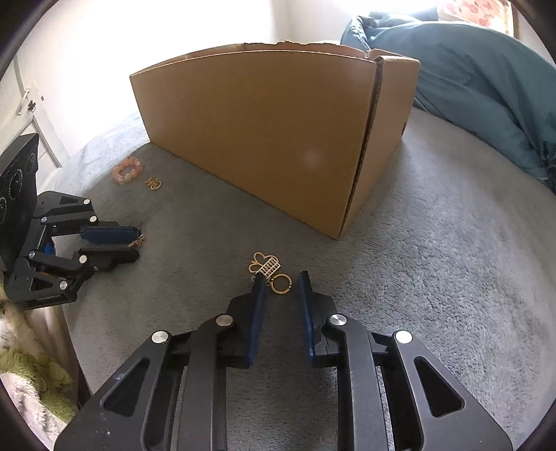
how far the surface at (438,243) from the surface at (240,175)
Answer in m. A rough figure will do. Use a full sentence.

The distance separating the surface at (438,243) and the surface at (240,175) is roughly 0.16 m.

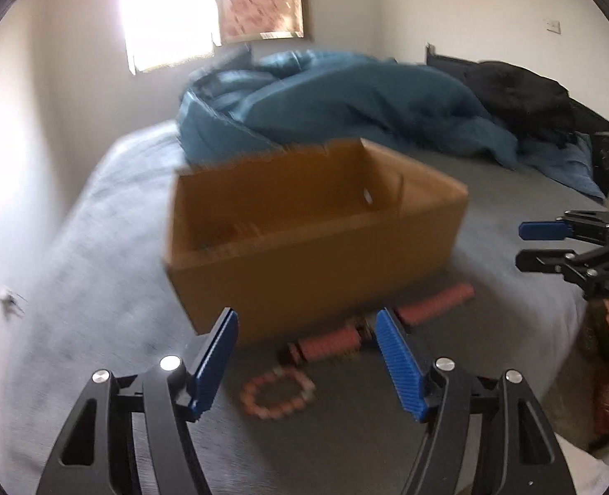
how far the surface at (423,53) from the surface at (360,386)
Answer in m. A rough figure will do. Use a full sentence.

The distance separating the surface at (423,53) and the surface at (360,386) is roughly 2.09 m.

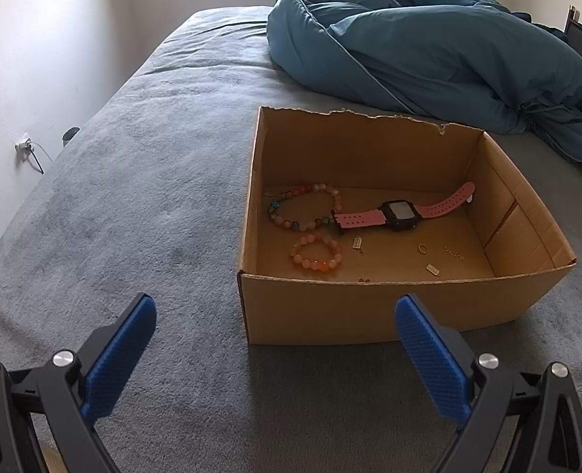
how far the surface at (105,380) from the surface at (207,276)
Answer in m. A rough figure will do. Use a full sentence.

The distance separating the surface at (105,380) and the surface at (207,276) is roughly 0.22 m.

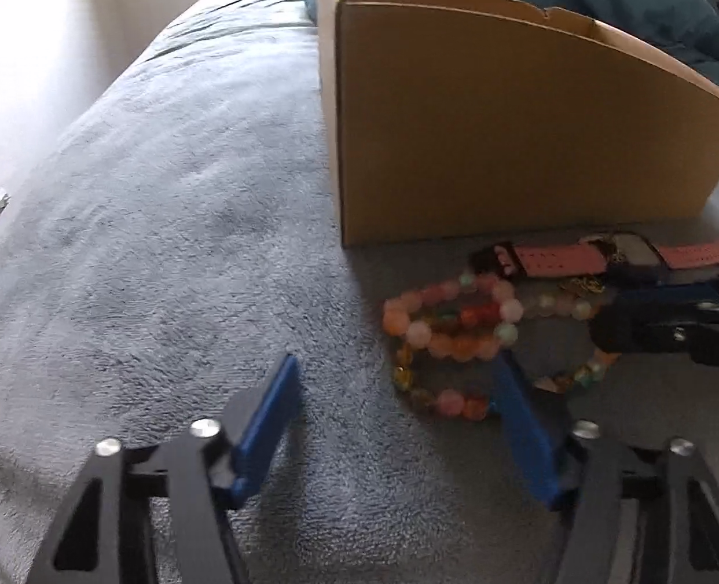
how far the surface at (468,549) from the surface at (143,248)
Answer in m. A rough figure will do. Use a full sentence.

The distance separating the surface at (468,549) and the surface at (143,248) is roughly 0.21 m.

